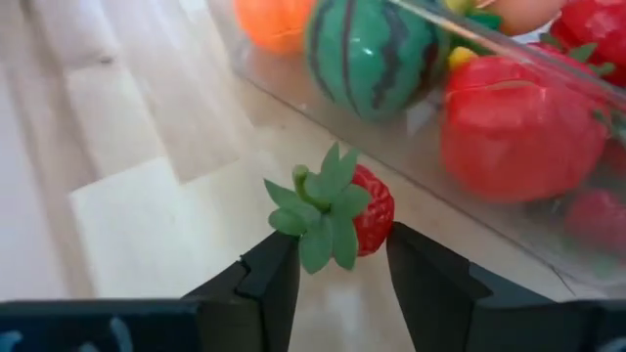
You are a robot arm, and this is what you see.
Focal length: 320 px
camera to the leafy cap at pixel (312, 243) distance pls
about 9.3cm
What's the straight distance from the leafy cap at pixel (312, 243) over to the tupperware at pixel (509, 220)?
about 10.2cm
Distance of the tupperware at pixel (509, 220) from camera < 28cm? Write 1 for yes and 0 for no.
1
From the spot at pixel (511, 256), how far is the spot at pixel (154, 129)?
about 17.7cm
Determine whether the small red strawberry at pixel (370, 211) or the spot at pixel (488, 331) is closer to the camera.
the spot at pixel (488, 331)
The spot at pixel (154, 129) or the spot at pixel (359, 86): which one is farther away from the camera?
the spot at pixel (154, 129)
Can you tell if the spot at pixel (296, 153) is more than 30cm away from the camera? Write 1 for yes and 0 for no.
0
